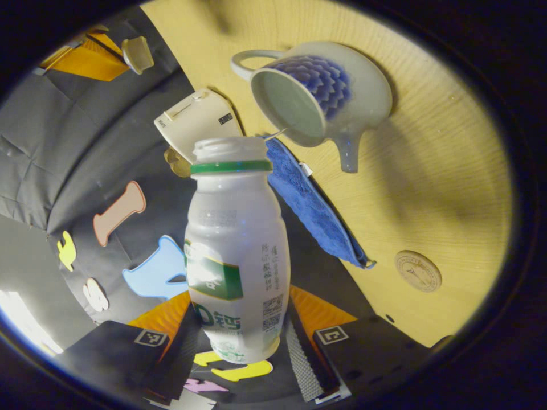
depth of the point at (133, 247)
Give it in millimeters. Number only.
487
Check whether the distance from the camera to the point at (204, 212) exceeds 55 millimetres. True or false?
True
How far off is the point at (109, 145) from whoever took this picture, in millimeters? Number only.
433
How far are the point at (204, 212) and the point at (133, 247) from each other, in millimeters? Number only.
637
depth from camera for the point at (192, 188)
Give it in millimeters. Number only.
543
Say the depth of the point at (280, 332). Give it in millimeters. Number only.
99
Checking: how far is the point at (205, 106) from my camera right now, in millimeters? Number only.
311
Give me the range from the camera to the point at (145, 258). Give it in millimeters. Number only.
483
